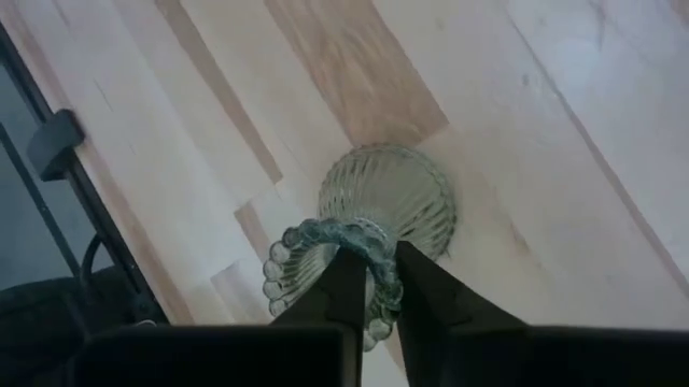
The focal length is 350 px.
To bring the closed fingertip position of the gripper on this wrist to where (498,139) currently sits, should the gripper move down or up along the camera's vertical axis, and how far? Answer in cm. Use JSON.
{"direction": "up", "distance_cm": 4.3}

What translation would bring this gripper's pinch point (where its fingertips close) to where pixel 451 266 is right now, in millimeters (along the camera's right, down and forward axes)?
(42, 17, 63)

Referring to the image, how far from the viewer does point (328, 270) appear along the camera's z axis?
8.1 centimetres

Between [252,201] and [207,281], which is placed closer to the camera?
[252,201]

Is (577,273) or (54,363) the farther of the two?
(54,363)

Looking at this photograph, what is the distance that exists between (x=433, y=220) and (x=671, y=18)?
4.57 inches

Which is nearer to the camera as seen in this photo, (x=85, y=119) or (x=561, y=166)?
(x=561, y=166)

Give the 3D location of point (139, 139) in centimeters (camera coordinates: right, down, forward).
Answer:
(-14.0, -3.7, 23.6)

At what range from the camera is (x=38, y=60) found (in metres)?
0.26

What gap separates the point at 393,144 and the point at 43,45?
276mm

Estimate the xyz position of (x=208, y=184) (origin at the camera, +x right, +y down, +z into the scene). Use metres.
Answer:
(-0.087, -0.006, 0.220)

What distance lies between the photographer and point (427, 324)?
6.6 centimetres

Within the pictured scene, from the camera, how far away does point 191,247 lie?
0.763ft

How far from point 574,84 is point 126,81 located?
0.26 m

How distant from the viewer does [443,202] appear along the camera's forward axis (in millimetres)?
163

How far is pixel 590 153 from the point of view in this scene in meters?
0.14

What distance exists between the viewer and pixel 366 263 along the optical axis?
9.0 cm

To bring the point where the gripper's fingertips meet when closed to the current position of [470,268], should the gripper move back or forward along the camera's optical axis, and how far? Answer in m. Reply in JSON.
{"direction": "forward", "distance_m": 0.060}

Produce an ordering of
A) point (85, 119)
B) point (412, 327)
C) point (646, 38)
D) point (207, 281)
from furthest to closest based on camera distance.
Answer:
point (85, 119)
point (207, 281)
point (646, 38)
point (412, 327)

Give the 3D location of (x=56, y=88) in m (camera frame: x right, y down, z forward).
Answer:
(-0.217, -0.079, 0.259)

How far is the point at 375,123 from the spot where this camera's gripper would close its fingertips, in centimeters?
8.6

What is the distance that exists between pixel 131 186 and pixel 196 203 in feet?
0.19

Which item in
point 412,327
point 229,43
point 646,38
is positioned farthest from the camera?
point 229,43

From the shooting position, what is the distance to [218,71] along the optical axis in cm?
20.5

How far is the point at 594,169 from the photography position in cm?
14.5

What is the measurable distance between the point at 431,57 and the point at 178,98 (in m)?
0.16

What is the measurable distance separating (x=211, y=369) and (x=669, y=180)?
0.17 m
